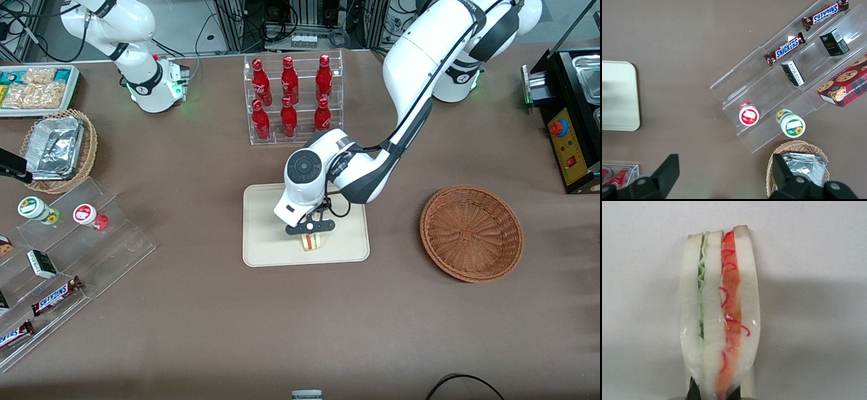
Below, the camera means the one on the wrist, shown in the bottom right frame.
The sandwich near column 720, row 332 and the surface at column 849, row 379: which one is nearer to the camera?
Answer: sandwich near column 720, row 332
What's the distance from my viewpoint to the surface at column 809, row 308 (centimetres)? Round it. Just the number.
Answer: 22
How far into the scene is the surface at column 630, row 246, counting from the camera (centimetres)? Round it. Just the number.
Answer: 21
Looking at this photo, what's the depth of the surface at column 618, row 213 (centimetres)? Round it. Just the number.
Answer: 20
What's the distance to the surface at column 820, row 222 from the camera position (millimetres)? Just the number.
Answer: 201
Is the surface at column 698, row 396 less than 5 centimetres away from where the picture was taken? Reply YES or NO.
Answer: NO
